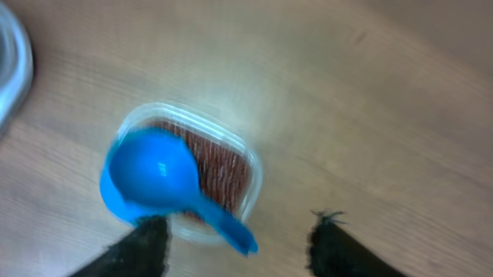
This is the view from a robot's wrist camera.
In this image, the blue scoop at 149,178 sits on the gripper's left.
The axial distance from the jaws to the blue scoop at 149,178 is 155 millimeters.
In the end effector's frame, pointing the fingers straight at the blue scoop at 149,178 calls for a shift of 104 millimeters to the left and 81 millimeters down.
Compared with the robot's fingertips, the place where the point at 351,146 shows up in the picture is higher.
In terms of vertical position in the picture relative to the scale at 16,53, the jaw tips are further down.
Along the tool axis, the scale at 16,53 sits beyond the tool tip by 226 millimeters.
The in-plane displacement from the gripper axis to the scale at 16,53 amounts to 263 millimeters to the left and 41 millimeters up.
